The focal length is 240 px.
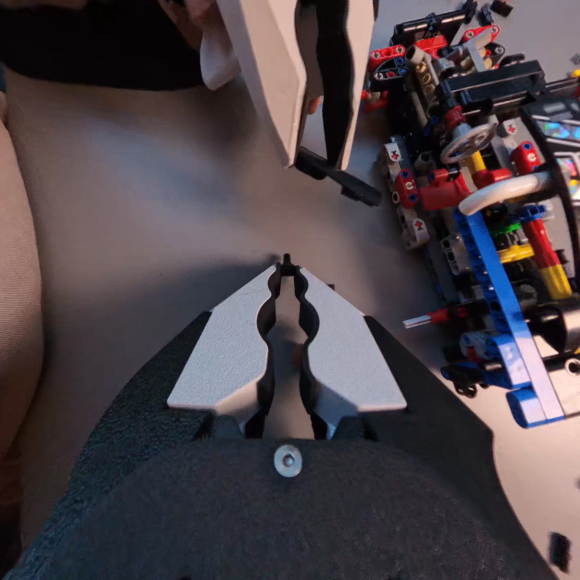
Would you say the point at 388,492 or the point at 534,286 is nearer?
the point at 388,492

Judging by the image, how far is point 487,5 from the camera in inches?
7.60

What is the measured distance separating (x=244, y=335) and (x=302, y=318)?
33mm

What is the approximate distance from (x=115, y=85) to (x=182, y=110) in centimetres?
5.4

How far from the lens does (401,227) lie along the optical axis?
6.57 inches

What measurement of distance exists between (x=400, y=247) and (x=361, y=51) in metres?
0.105

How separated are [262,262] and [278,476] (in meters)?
0.130

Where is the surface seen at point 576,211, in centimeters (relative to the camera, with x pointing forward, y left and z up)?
(9.6, -11.3, 3.1)

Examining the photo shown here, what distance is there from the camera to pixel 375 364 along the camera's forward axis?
75mm

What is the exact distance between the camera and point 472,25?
0.632 feet

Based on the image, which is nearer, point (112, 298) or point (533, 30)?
point (112, 298)

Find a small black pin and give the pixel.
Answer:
(286,259)

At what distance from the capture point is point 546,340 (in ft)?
0.356

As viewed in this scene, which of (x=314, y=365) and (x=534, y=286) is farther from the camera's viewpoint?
(x=534, y=286)

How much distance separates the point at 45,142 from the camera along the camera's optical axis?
0.587 feet

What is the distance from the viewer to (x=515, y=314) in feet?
0.359

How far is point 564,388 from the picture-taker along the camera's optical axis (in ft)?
0.342

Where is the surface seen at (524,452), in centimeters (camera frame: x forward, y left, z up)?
(14.3, -13.8, -9.6)
